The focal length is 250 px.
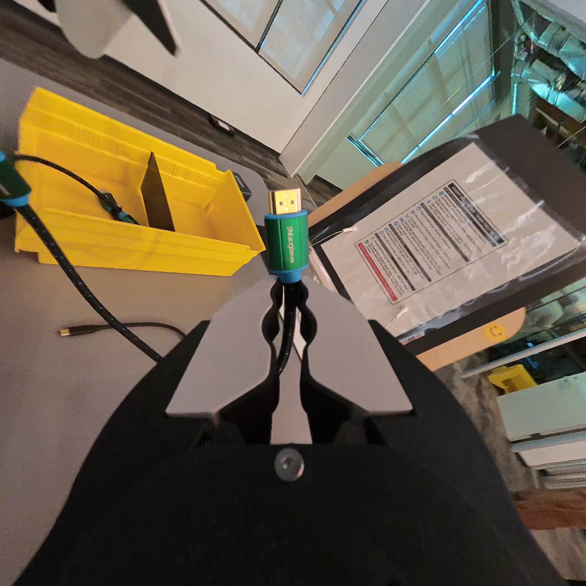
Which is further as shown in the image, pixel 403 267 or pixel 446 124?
pixel 446 124

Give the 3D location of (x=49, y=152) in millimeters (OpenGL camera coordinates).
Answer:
(-351, 203, -355)

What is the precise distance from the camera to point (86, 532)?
4.2 cm

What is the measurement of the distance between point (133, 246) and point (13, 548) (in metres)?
0.28

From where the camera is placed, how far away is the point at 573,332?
2.71 m

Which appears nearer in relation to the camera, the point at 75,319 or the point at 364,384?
the point at 364,384

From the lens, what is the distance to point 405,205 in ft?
1.35

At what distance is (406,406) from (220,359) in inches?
2.19

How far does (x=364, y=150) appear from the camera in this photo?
424.7 centimetres

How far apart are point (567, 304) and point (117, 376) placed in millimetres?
4685

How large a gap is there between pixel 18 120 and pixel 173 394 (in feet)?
1.89

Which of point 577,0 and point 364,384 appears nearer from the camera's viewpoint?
point 364,384

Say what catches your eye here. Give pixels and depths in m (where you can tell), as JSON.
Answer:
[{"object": "black braided HDMI cable", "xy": [287, 327]}, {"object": "gold connector", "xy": [284, 201], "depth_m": 0.105}, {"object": "yellow bin", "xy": [127, 228], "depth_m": 0.285}]

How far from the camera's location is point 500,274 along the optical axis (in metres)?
0.34

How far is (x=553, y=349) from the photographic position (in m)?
4.17

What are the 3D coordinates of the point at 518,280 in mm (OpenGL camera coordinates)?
(305, 17, -333)

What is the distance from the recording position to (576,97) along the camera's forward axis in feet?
9.22

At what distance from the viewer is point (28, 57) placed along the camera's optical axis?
1.47 m
